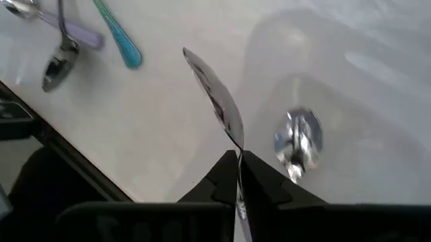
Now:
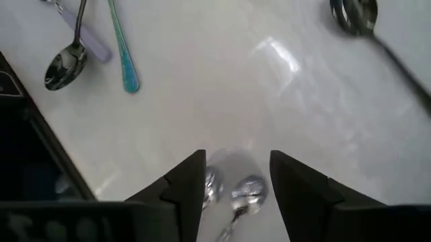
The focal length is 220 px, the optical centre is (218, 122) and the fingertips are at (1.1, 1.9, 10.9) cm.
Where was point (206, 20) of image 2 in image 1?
out of view
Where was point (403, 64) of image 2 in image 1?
out of view
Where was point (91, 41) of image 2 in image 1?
[78, 31]
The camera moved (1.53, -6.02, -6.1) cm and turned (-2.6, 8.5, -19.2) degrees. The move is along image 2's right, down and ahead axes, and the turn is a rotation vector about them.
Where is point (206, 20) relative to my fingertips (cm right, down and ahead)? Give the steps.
Match in image 1: out of view, so can't triangulate
Depth ≈ 25.6 cm
Right of the camera = (x − centre x) × depth ÷ focal length = (206 − 218) × 25.6 ÷ 220 = -1.4 cm
Down from the camera = (y − centre y) × depth ÷ focal length = (20 − 122) × 25.6 ÷ 220 = -11.9 cm
From the fingertips = (right, down, depth) − fingertips = (-1.4, -11.9, 25.6) − (1.1, 1.9, 10.9) = (-2.5, -13.8, 14.7) cm
Between the fingers? no
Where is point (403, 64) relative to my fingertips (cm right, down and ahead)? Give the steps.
Match in image 1: out of view, so can't triangulate
Depth ≈ 21.9 cm
Right of the camera ≈ 18.7 cm
Down from the camera ≈ -5.9 cm
From the fingertips = (right, down, depth) − fingertips = (18.7, -5.9, 21.9) − (1.1, 1.9, 10.9) = (17.6, -7.8, 11.0) cm
Between the fingers? no
